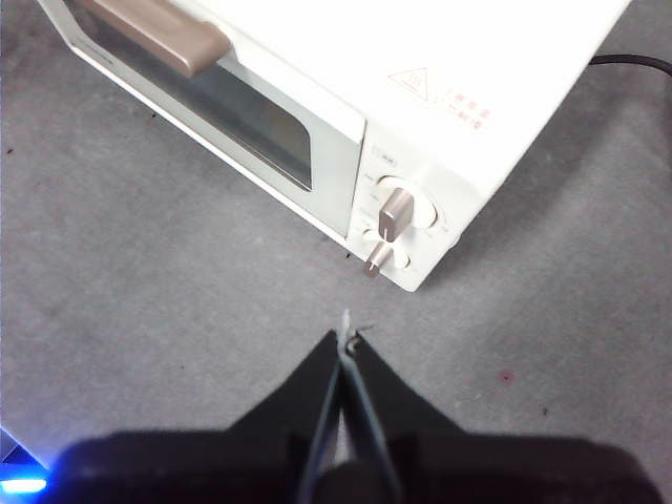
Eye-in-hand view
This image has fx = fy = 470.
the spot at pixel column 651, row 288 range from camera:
0.404 meters
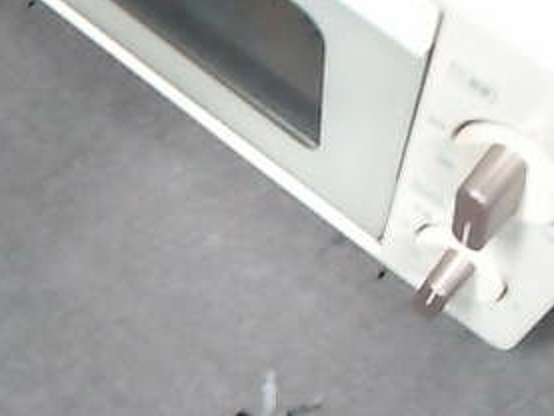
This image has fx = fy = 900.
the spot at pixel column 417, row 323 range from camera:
0.387 meters
